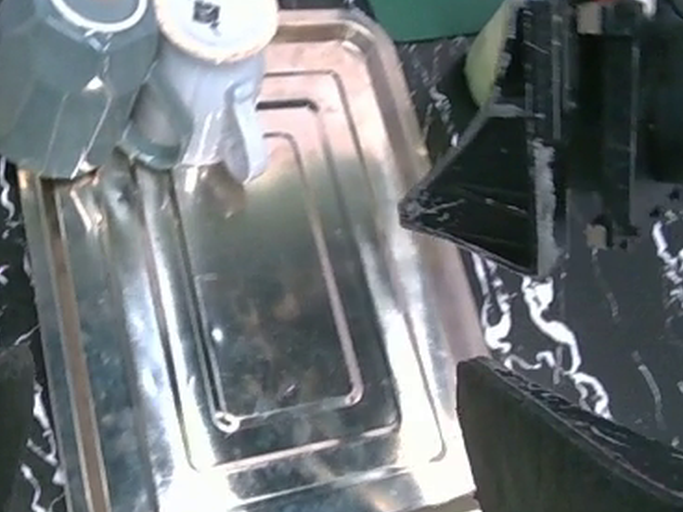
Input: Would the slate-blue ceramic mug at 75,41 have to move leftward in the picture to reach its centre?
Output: no
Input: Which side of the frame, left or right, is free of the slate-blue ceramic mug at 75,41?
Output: right
